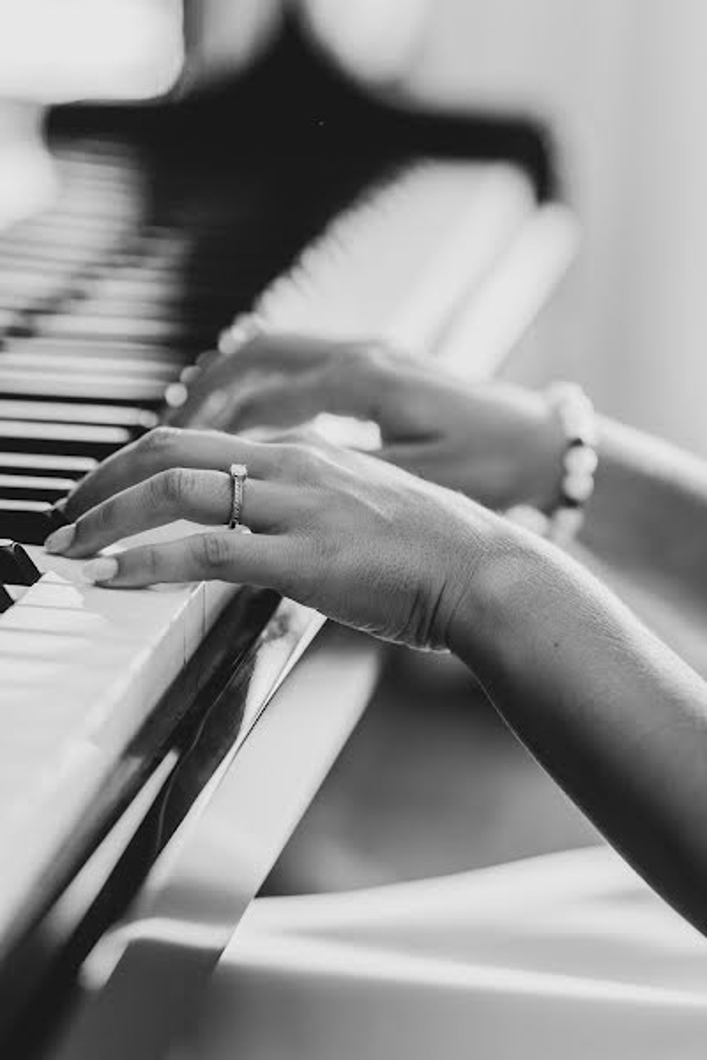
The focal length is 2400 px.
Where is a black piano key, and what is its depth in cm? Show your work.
Location: (122, 329)
Edge pixels: (34, 322), (212, 336)
Apparent span = √((212 − 34)² + (336 − 322)²) = 179 px
Physical span ≈ 8.2 cm
Depth = focal length × physical span / apparent span = 2400 × 8.2 / 179 = 109.9 cm
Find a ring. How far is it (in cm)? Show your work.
Location: (237, 493)
Edge pixels: (234, 529), (239, 465)
Apparent span = √((239 − 234)² + (529 − 465)²) = 64 px
Physical span ≈ 2.1 cm
Depth = focal length × physical span / apparent span = 2400 × 2.1 / 64 = 78.8 cm
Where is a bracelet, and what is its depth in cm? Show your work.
Location: (571, 469)
Edge pixels: (555, 543), (580, 387)
Apparent span = √((580 − 555)² + (543 − 387)²) = 158 px
Physical span ≈ 7.3 cm
Depth = focal length × physical span / apparent span = 2400 × 7.3 / 158 = 110.9 cm
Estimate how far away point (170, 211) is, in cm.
134.4
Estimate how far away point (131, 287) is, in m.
1.165
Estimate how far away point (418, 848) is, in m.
1.246
